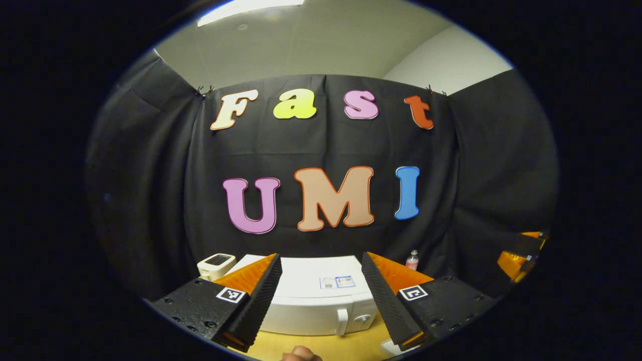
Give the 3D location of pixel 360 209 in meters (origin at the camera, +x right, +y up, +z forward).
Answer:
(0.180, -0.127, 0.707)

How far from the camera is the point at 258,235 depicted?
2.214ft

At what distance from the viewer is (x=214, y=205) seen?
0.669m

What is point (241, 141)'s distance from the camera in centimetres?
70.3

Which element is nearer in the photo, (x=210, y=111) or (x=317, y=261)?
(x=317, y=261)

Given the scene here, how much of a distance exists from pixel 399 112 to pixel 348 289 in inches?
37.57

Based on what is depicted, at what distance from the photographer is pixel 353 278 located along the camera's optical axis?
0.344 metres

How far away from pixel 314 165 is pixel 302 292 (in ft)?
1.891

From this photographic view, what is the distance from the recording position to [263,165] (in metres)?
0.703

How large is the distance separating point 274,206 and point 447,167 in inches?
36.54

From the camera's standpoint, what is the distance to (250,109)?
72.2 cm

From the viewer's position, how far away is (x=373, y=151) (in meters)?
0.735

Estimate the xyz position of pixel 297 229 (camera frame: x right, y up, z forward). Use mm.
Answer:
(-107, -228, 690)

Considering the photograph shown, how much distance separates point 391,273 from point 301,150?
0.695 meters

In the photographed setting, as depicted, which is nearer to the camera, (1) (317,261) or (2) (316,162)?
(1) (317,261)

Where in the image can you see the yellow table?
[326,346]

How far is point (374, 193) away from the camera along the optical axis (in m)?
0.719
